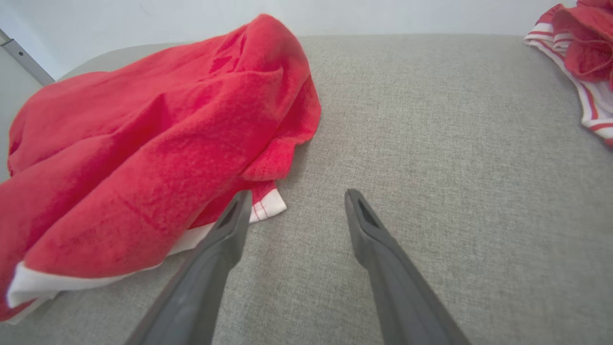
lens-to-point (124, 144) distance (inches): 4.3
point (351, 185) depth value (inches): 5.1
closest to lens, point (346, 135) or point (453, 181): point (453, 181)
